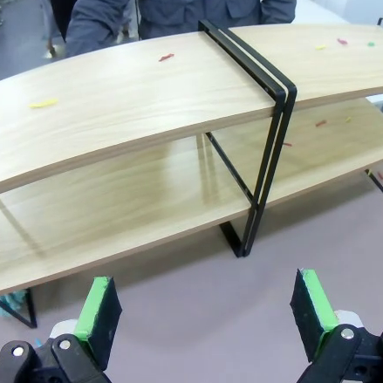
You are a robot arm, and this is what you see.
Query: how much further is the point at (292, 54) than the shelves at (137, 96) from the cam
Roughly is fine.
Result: 63 millimeters.
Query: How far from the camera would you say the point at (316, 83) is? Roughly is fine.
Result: 338 millimeters.
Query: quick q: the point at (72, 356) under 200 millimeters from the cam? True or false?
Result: True.
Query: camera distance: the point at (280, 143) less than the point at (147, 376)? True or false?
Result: True.
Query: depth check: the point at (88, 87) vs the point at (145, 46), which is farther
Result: The point at (145, 46).
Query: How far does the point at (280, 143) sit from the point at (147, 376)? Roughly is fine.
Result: 403 millimeters.
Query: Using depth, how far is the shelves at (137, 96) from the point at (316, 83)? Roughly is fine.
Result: 207 millimeters.
